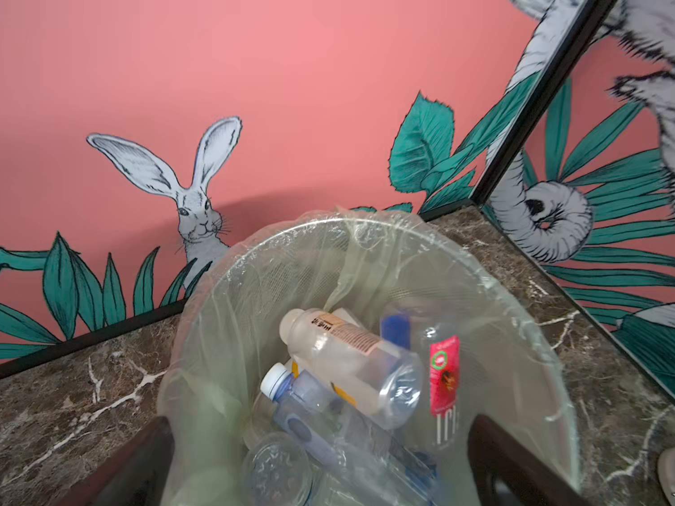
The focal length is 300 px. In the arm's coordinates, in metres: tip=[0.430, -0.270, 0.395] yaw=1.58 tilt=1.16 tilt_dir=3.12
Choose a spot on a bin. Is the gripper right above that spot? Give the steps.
Bin: pixel (269, 278)
Spot straight below the gripper: (297, 496)
Error right in the image ≈ -0.034 m
Error up in the image ≈ 0.146 m
Image right, in the arm's axes = (cos(yaw), sin(yaw)) = (cos(1.58), sin(1.58)) = (-0.009, 1.000)
Image up, in the arm's axes = (-sin(yaw), cos(yaw)) = (-1.000, -0.009)
Move = error right × image right + error up × image up = -0.034 × (-0.009, 1.000) + 0.146 × (-1.000, -0.009) = (-0.146, -0.035) m
New position = tip + move = (0.430, -0.270) + (-0.146, -0.035) = (0.284, -0.305) m
Distance to move = √((-0.146)² + (-0.035)²) = 0.150 m
Lined up (within 0.02 m)? 0.150 ≥ 0.02, so no
